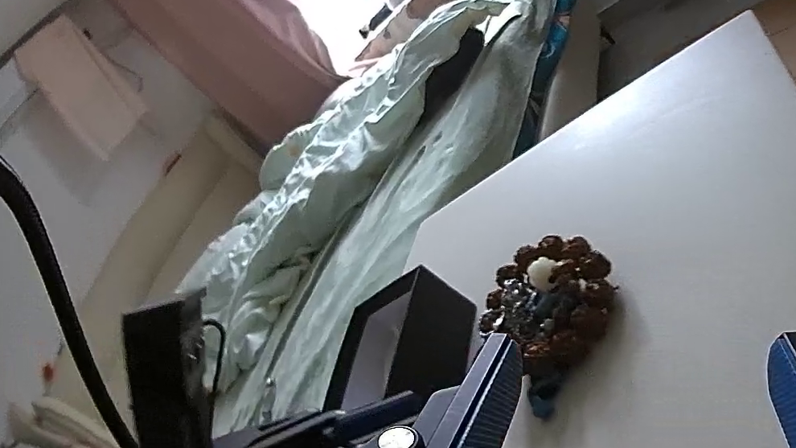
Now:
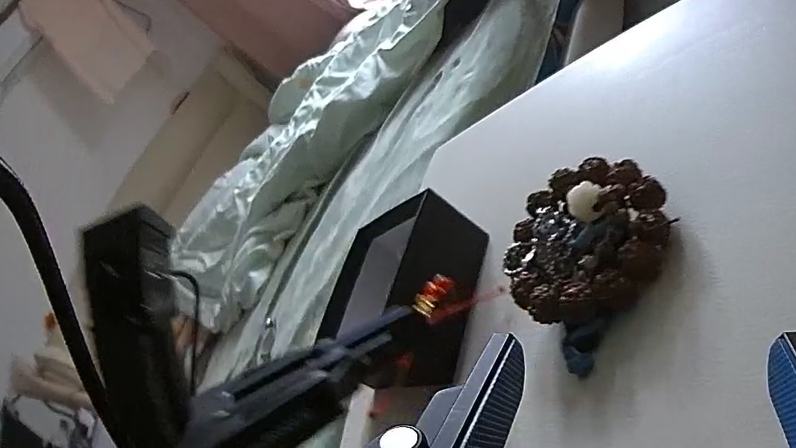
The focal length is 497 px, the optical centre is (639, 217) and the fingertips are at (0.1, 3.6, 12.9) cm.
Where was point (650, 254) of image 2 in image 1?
[596, 317]
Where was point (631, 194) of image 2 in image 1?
[581, 266]
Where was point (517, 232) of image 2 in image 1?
[489, 301]
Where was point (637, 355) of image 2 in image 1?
[589, 401]
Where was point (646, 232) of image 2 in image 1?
[593, 299]
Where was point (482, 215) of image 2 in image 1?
[463, 285]
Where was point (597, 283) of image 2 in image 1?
[554, 342]
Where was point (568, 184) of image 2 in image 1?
[529, 259]
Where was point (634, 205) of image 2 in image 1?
[584, 276]
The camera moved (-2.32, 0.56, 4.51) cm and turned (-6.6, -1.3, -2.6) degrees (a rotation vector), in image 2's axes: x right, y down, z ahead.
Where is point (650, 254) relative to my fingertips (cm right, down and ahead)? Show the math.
Match in image 1: (596, 317)
Lens distortion: small
Corrected for the turn = (596, 317) rotated by (6.6, 1.3, 2.6) degrees = (605, 257)
Parallax in x = 605 - 650 = -45 px
Pixels from centre = 605 - 639 = -34 px
Depth = (focal length × move right - pixels from centre × move ahead) / parallax = (497 × (-2.32) - (-34) × 4.51) / (-45) = (-1153.04 - (-153.34)) / (-45) = -999.7 / (-45) = 22.2 cm
Right of the camera = (x - centre x) × depth / focal length = (650 - 639) × 22.2 / 497 = 0.5 cm
Down from the camera = (y - centre y) × depth / focal length = (254 - 217) × 22.2 / 497 = 1.7 cm
Offset = (right, down, depth) - fingertips = (0.5, 1.7, 22.2) - (0.1, 3.6, 12.9) = (0.4, -1.9, 9.3) cm
Between the fingers? no
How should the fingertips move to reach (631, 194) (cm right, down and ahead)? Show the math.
Match in image 1: (581, 266)
Lens distortion: small
Corrected for the turn = (581, 266) rotated by (6.6, 1.3, 2.6) degrees = (592, 206)
Parallax in x = 592 - 631 = -39 px
Pixels from centre = 592 - 639 = -47 px
Depth = (focal length × move right - pixels from centre × move ahead) / parallax = (497 × (-2.32) - (-47) × 4.51) / (-39) = (-1153.04 - (-211.97)) / (-39) = -941.07 / (-39) = 24.1 cm
Right of the camera = (x - centre x) × depth / focal length = (631 - 639) × 24.1 / 497 = -0.4 cm
Down from the camera = (y - centre y) × depth / focal length = (194 - 217) × 24.1 / 497 = -1.1 cm
Offset = (right, down, depth) - fingertips = (-0.4, -1.1, 24.1) - (0.1, 3.6, 12.9) = (-0.5, -4.7, 11.2) cm
Between the fingers? no
